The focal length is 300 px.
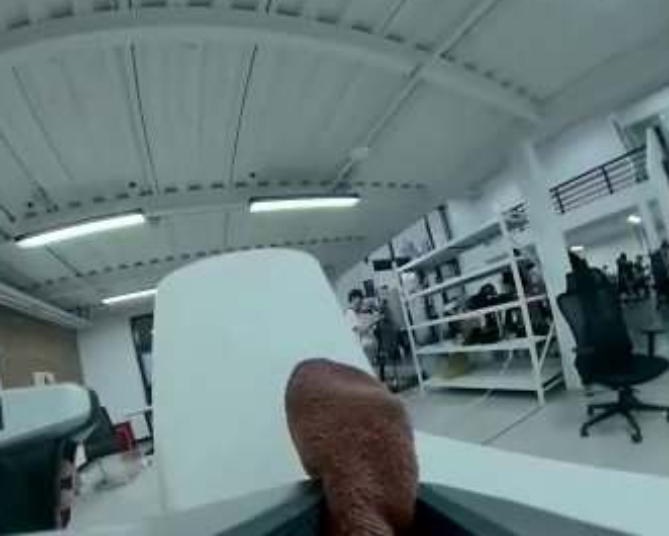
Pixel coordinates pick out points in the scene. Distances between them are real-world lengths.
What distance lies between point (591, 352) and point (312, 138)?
2.93m

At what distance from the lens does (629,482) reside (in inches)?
9.49

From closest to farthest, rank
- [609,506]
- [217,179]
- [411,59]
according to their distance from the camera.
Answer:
[609,506] < [411,59] < [217,179]

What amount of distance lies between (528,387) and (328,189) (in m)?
3.21

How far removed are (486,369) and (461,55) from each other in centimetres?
354.6

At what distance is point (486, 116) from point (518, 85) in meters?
0.48

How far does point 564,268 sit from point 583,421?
1544 millimetres

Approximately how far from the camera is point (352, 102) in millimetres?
2517

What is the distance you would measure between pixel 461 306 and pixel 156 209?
3.61 meters

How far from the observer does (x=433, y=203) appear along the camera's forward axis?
4.31 meters

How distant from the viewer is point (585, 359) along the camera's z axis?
157.5 centimetres

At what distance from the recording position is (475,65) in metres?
2.20

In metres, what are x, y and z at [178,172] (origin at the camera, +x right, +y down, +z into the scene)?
(-1.508, -0.958, 2.880)

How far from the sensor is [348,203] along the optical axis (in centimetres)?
347.0

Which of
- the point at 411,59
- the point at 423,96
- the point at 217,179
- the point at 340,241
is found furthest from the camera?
the point at 340,241

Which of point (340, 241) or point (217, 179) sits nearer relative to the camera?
point (217, 179)

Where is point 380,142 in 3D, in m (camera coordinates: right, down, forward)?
(0.461, -1.317, 3.143)

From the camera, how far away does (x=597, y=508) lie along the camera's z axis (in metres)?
0.23

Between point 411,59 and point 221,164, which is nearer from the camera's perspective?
point 411,59

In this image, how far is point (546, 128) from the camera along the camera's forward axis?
106.59 inches

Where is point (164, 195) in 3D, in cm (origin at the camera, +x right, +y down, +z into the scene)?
(-176.7, -80.3, 307.3)

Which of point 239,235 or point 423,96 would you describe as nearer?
point 423,96

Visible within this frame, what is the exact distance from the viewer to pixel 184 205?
3136 millimetres
